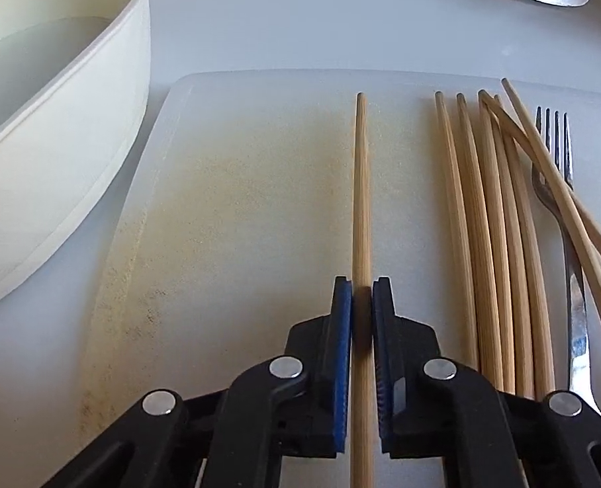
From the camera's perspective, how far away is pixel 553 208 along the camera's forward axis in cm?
15.4

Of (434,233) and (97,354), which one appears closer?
(97,354)

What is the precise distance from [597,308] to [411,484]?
0.310 feet

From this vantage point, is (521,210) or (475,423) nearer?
(475,423)

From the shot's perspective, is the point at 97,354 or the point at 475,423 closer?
the point at 475,423

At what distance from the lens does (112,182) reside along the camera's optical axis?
18.6 centimetres

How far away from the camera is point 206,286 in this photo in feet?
0.49

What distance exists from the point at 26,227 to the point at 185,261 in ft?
0.22

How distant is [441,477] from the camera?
0.355 ft

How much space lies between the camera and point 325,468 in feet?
0.37

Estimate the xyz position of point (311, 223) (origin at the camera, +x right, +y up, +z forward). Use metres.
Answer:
(0.004, 0.008, 0.162)

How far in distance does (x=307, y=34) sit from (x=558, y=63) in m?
0.20

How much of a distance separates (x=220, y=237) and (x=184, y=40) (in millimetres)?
184

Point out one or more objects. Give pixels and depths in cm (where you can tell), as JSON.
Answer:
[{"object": "white cutting board", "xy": [241, 169], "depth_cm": 17.9}, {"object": "single bamboo chopstick", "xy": [361, 181], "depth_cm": 16.0}, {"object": "white oval tub", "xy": [31, 116], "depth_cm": 10.9}, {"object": "metal fork", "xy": [556, 169]}]

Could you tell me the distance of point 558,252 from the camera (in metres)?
0.14

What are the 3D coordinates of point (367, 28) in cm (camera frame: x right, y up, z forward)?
(4.6, 15.9, 26.6)

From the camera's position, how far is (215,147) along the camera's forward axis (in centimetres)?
18.7

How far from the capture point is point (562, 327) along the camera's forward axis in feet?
0.42
